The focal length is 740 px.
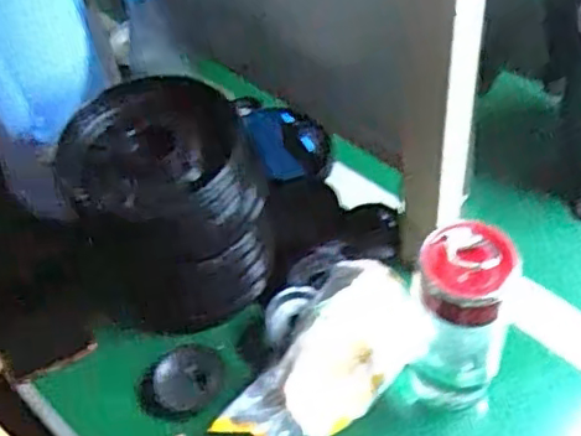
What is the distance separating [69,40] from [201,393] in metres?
0.310

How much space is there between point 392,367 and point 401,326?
0.117ft

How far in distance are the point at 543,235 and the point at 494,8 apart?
0.786 ft

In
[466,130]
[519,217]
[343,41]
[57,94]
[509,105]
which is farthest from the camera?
[343,41]

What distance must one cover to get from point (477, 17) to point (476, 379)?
0.890ft

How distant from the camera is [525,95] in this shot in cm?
82.7

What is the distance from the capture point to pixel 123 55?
960 millimetres

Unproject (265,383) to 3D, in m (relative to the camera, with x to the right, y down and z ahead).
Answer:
(-0.019, 0.126, 0.567)

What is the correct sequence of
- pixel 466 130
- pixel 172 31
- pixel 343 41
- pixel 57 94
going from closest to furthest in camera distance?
pixel 466 130 → pixel 57 94 → pixel 172 31 → pixel 343 41

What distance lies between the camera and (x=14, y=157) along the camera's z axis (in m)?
0.685

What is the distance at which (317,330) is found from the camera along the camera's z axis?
23.13 inches

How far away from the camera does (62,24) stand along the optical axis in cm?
60.1

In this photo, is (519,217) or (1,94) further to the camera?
(519,217)

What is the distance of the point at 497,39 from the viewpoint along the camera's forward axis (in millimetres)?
792

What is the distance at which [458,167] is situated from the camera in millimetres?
592

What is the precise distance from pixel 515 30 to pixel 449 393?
41.2 centimetres

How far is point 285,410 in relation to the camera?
1.831 ft

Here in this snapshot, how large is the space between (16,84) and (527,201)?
493 mm

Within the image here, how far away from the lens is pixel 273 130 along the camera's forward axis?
72.1 cm

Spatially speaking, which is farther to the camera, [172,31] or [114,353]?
[172,31]

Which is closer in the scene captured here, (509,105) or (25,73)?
(25,73)

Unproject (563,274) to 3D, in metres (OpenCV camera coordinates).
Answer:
(0.282, 0.058, 0.758)

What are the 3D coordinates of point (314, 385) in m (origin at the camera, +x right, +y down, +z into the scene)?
(0.018, 0.130, 0.574)
